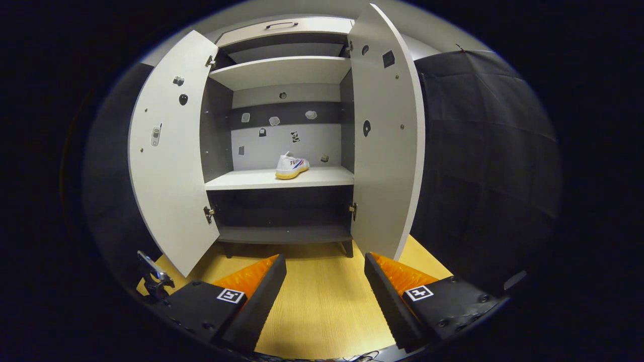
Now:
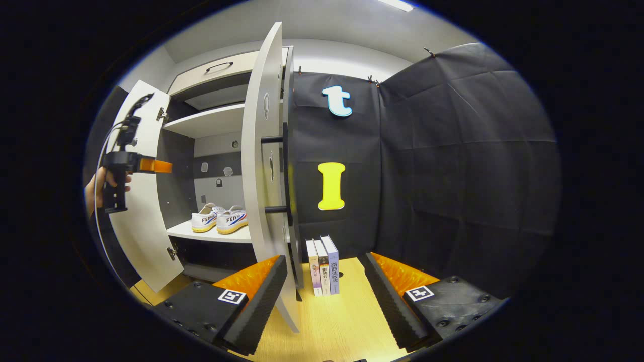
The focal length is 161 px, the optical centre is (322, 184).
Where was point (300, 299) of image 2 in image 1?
[350, 252]
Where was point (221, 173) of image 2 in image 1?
[265, 123]
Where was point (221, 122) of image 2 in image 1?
[279, 71]
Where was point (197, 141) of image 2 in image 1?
[236, 93]
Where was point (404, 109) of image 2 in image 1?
[435, 86]
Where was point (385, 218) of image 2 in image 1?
hidden
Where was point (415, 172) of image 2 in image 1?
[443, 140]
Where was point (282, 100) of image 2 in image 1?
[358, 57]
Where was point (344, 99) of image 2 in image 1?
hidden
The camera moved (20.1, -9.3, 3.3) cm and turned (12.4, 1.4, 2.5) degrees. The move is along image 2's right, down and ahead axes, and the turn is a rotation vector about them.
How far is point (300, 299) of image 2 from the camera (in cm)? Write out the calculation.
Same point in image 1: (350, 252)
Lens distortion: too large to triangulate
Depth ≈ 46.6 cm
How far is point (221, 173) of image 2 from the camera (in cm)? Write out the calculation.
Same point in image 1: (265, 123)
Lens distortion: too large to triangulate
Depth ≈ 64.1 cm
